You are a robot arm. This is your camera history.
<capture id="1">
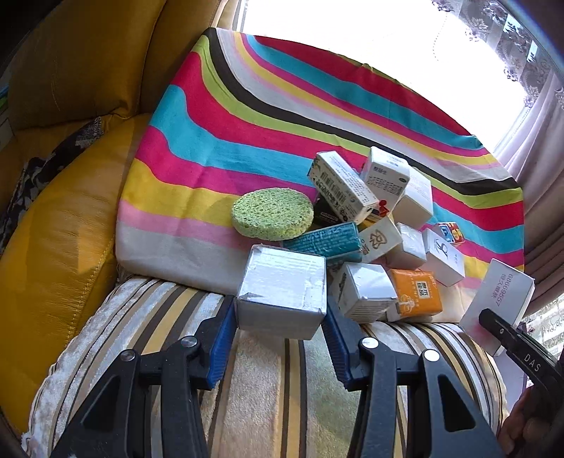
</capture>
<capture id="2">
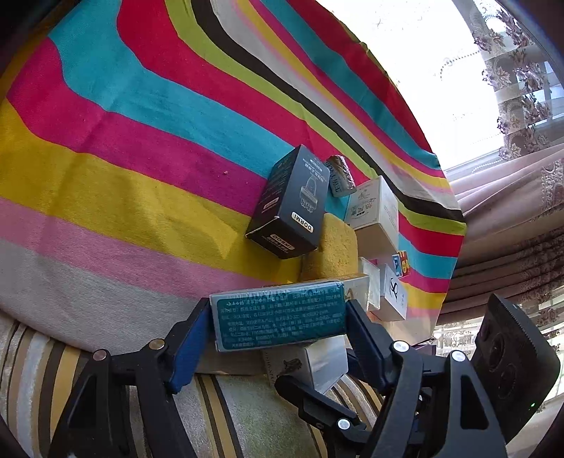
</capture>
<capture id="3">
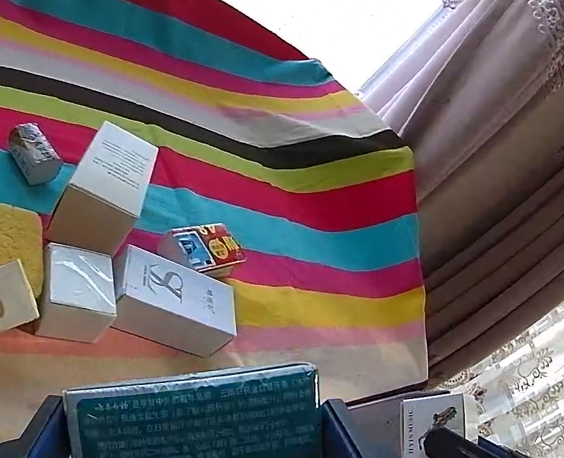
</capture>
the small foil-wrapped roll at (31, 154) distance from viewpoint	25.3 cm.
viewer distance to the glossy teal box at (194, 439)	9.3 cm.
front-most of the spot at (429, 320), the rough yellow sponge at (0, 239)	The rough yellow sponge at (0, 239).
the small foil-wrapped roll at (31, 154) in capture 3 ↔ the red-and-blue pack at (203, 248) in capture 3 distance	14.7 cm.
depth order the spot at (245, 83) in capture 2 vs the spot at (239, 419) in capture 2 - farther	The spot at (245, 83) in capture 2.
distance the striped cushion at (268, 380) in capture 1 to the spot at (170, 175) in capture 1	23.6 cm.
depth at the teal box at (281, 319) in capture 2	10.2 cm.
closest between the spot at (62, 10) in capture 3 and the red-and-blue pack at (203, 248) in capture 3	The red-and-blue pack at (203, 248) in capture 3.
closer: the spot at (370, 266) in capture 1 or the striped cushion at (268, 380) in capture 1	The striped cushion at (268, 380) in capture 1.
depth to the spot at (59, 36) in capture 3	45.6 cm.
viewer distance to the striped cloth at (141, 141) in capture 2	11.6 cm.
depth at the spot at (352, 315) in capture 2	9.8 cm.
